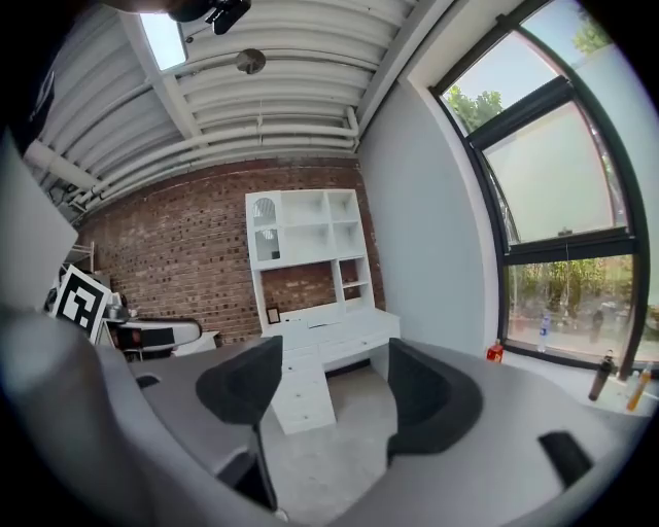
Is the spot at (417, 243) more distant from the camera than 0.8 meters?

Yes.

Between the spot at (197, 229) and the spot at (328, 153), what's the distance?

1.85 meters.

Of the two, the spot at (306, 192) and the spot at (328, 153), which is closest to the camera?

The spot at (306, 192).

